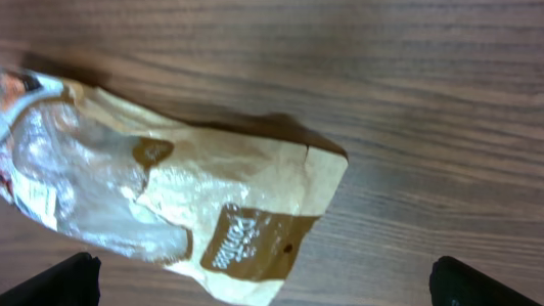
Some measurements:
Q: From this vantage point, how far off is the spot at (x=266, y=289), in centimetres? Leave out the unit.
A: 24.9
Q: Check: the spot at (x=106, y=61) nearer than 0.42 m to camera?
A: yep
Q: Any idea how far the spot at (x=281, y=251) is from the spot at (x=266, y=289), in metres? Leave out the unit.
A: 0.048
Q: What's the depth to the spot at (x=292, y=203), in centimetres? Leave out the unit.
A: 19.8
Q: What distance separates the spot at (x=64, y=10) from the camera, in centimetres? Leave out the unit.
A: 19.2
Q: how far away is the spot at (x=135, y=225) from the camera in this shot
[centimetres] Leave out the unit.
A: 21.0
